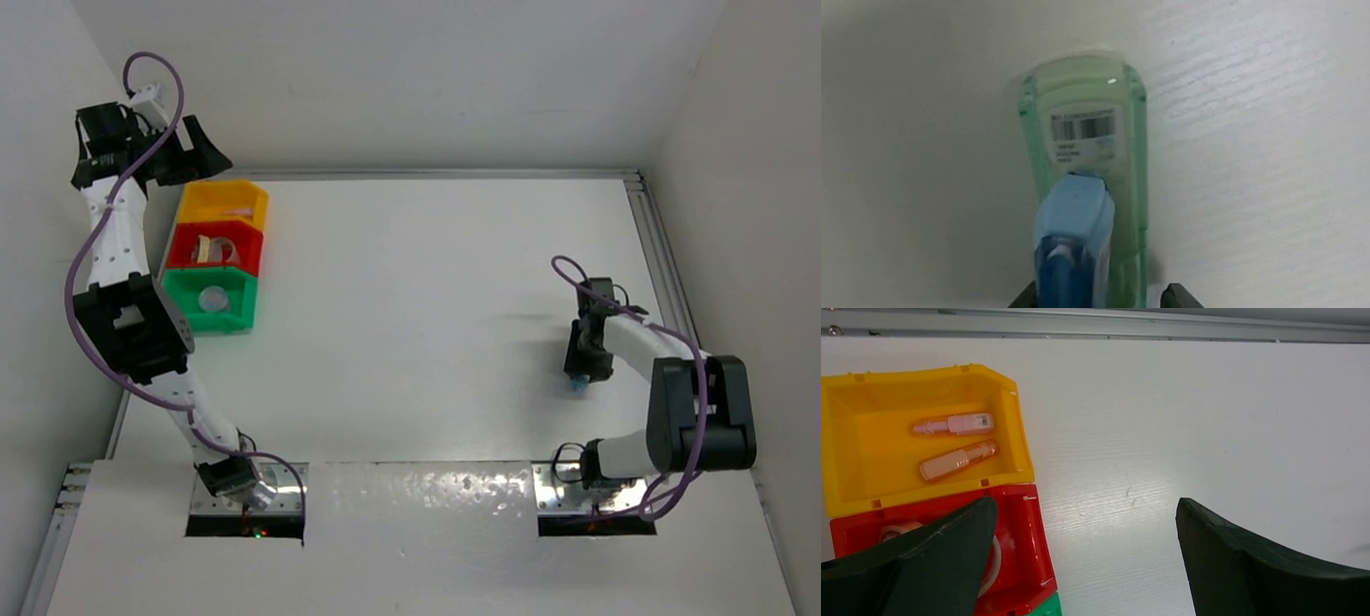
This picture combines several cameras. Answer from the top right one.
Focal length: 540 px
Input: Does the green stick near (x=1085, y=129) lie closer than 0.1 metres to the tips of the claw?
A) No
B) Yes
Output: B)
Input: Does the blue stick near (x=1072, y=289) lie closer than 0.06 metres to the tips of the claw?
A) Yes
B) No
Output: A)
